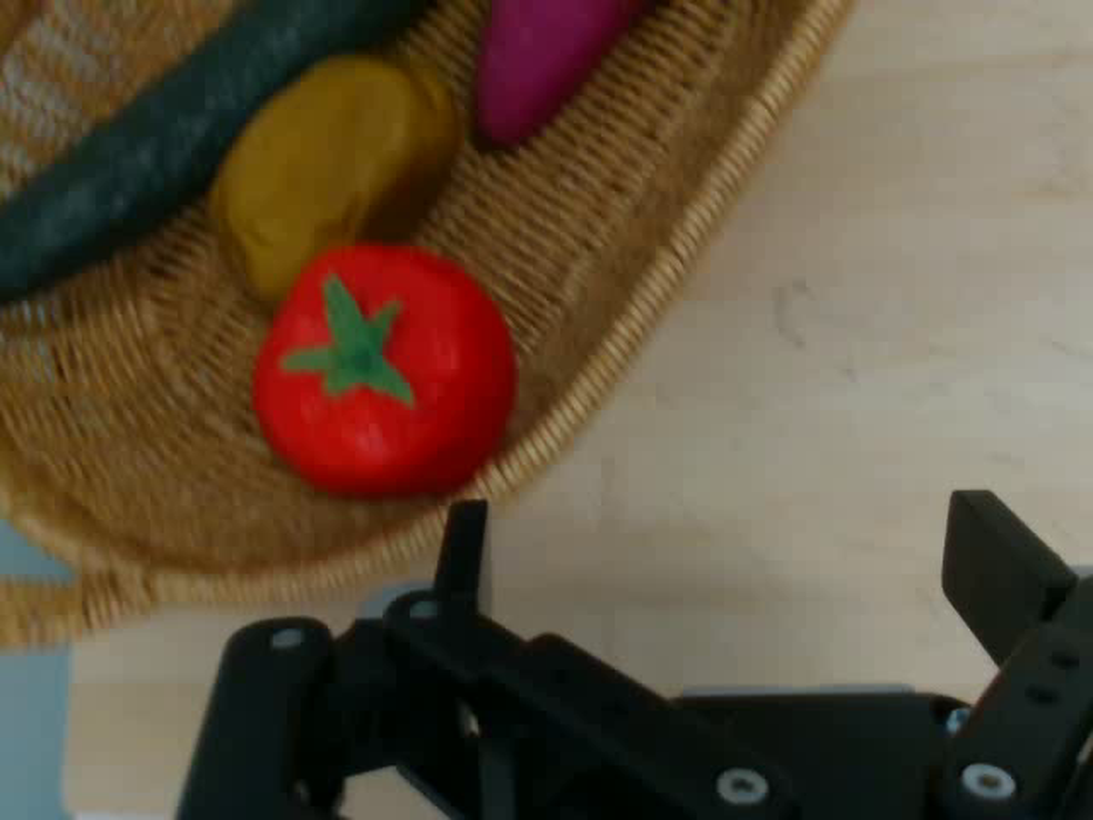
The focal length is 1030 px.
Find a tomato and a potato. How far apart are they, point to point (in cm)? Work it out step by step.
Tomato: pixel (385, 368), depth ≈ 27.6 cm
Potato: pixel (333, 163), depth ≈ 29.9 cm
Gap across the image ≈ 6.3 cm
Depth gap = 29.9 - 27.6 = 2.3 cm
Total distance = √(gap across the image² + depth gap²) = √(6.3² + 2.3²) = 6.7 cm
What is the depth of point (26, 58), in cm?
35.0
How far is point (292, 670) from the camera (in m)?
0.125
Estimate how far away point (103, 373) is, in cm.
33.9
